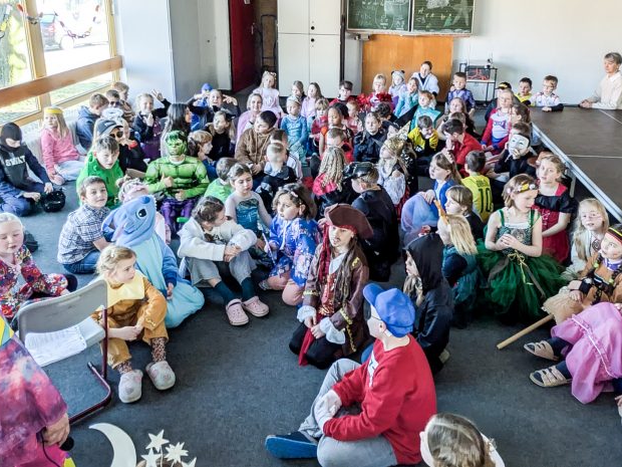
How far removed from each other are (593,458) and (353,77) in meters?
9.63

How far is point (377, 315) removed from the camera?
2.56 m

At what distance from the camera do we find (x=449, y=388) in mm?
3374

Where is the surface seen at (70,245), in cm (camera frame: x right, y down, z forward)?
(-180, 9, 448)

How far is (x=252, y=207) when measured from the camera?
4649 mm

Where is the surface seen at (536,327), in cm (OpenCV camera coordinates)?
(144, 60, 384)

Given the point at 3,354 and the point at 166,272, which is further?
the point at 166,272

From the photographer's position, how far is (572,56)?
10.7 metres

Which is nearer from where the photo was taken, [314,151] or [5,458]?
[5,458]

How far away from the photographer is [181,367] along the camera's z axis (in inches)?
139

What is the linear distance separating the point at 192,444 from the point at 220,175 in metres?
2.61

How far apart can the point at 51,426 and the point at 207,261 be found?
2.13 m

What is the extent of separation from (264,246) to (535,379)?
2.11 m

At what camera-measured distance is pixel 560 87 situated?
10.9 metres

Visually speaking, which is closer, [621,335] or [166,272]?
[621,335]

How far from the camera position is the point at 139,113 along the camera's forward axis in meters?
6.95

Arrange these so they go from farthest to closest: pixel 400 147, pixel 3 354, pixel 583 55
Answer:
pixel 583 55
pixel 400 147
pixel 3 354

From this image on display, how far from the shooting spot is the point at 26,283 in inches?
144

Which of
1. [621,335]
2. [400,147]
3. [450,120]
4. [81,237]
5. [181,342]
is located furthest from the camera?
[450,120]

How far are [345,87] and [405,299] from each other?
244 inches

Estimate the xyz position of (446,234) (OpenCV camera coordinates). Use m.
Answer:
(0.89, 0.01, 3.93)

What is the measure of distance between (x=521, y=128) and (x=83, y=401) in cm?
451

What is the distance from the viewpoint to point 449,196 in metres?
4.13
